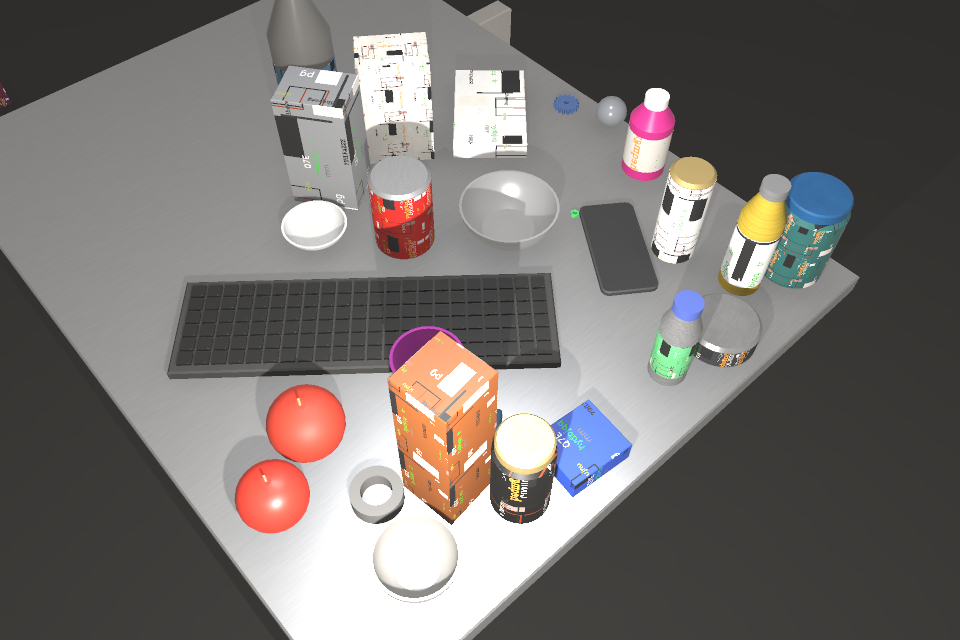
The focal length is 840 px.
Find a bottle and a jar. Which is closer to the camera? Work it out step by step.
Bottle: at (648, 137), depth: about 106.2 cm
Jar: at (810, 229), depth: about 92.5 cm
Comparison: 92.5 < 106.2
Closer: jar
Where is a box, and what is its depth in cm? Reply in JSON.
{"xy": [395, 94], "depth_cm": 105.0}
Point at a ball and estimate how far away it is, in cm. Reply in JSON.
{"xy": [611, 111], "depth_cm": 115.2}
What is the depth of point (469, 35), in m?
1.314
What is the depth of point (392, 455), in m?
0.875
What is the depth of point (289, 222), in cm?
105.5
